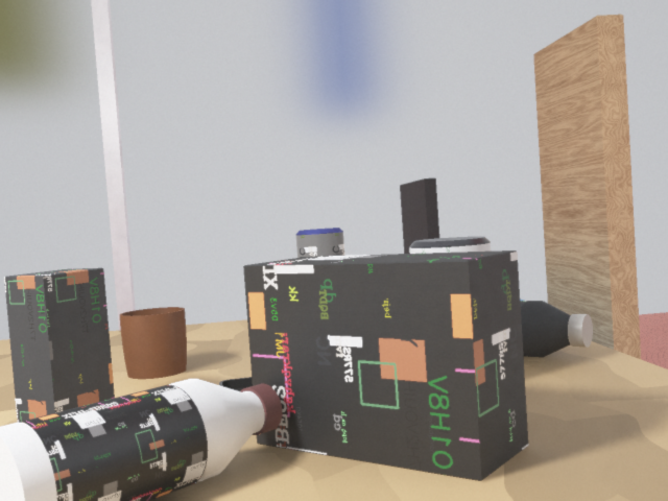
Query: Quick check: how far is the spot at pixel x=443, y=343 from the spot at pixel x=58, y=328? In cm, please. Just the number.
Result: 30
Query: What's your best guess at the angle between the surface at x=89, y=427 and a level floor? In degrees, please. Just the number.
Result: 37
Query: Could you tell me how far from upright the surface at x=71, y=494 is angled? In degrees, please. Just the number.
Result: 5
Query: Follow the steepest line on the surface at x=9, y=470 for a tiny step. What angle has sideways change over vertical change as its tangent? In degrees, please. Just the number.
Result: 0
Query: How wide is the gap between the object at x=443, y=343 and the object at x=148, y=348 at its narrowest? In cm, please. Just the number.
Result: 24
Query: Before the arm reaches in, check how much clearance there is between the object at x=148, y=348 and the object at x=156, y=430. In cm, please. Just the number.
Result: 27
